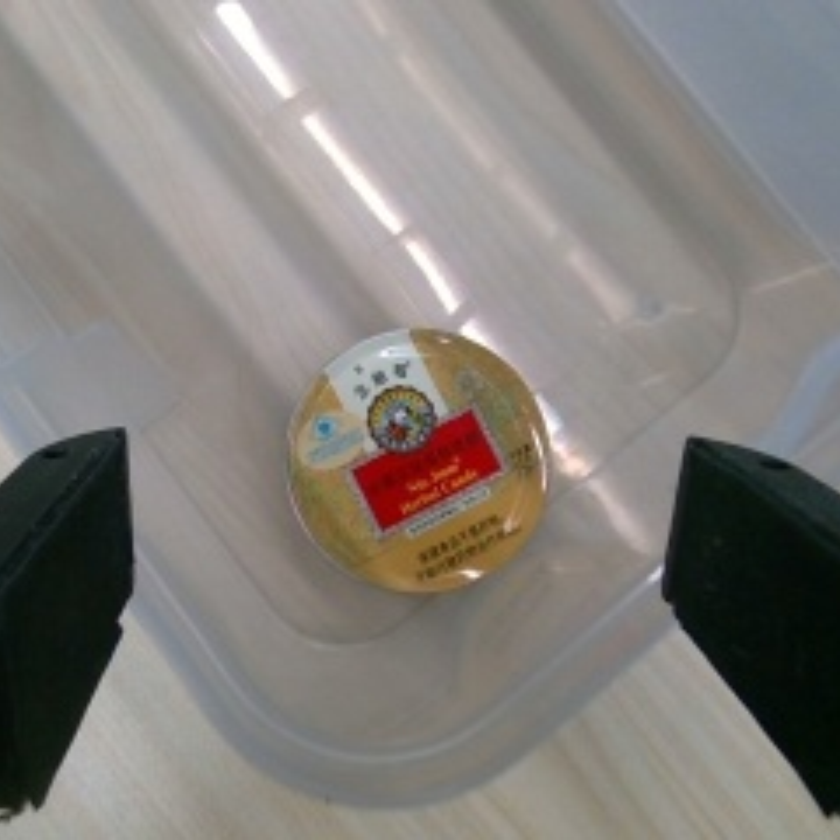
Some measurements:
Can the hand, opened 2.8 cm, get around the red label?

yes

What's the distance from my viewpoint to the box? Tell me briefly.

It's 24.3 cm away.

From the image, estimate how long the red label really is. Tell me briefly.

It's 3.5 cm long.

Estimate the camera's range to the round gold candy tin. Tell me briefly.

Close to 20.1 cm.

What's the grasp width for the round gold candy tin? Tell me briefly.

About 6.7 cm across.

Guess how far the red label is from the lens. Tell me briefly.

It's 20.0 cm away.

